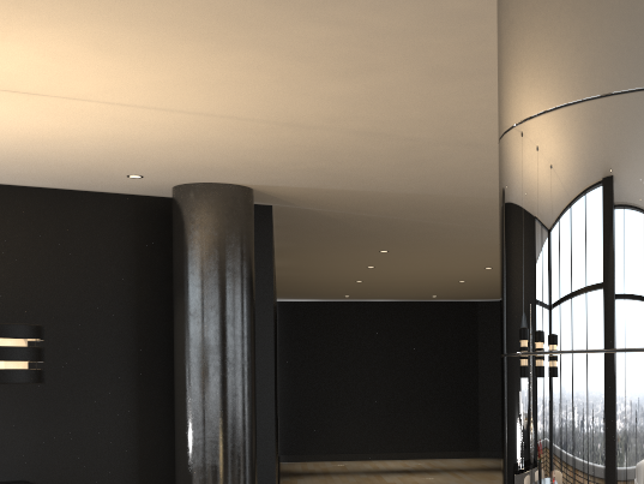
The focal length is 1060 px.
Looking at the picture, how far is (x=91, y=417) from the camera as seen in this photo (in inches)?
293

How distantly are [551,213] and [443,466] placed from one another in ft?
46.9

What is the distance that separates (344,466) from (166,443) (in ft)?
31.0

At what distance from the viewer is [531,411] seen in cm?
260

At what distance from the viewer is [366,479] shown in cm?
1447

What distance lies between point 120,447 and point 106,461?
0.45 feet

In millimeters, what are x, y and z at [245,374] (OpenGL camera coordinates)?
(-521, -896, -7231)

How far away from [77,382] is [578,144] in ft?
18.2

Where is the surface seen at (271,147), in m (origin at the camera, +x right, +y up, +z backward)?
(-0.28, 0.53, -6.18)

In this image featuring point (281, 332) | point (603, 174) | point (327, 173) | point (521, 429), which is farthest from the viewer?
point (281, 332)

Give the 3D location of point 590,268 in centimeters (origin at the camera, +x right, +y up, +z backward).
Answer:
(63, -6, -245)

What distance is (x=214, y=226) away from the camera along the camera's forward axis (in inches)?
286

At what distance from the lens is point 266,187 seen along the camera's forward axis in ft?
24.5

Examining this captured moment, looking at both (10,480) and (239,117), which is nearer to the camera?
(239,117)

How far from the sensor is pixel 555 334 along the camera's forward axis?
2.53 metres

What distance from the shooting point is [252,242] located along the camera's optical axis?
293 inches

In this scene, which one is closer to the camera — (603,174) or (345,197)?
(603,174)

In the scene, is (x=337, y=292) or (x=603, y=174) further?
(x=337, y=292)

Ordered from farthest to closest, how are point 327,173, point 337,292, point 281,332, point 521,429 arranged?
point 281,332, point 337,292, point 327,173, point 521,429

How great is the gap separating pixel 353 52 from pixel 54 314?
3798 millimetres

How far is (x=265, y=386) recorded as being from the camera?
799 centimetres

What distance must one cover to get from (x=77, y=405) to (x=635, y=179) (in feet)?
18.7

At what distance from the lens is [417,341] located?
1811 centimetres
